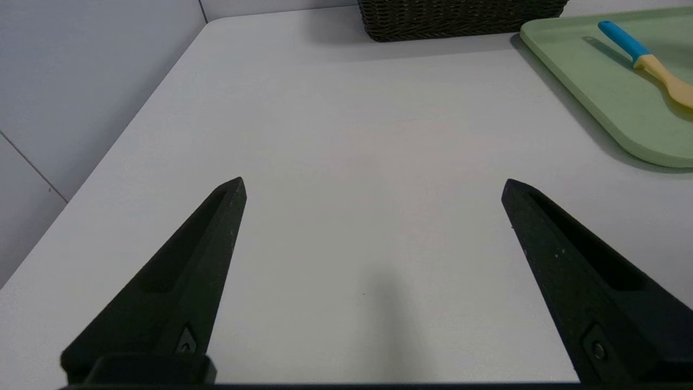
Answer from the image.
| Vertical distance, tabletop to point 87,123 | 1.8 cm |
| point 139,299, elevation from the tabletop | 11.8 cm |
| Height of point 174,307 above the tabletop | 11.8 cm |
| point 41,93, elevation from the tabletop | 6.1 cm |
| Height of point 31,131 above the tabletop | 4.5 cm |
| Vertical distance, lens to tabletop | 17.9 cm |
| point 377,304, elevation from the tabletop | 0.0 cm |
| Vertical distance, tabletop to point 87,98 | 3.4 cm |
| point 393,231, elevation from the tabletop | 0.0 cm |
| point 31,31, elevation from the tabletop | 9.9 cm |
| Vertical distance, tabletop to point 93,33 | 7.4 cm |
